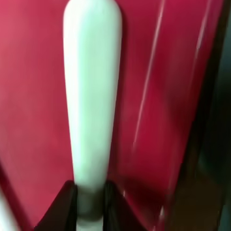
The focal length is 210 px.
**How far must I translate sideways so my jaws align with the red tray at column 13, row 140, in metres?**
0.03 metres to the left

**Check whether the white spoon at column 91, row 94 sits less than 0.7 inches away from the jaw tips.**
No

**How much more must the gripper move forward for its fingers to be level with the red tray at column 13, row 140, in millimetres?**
Roughly 7 millimetres

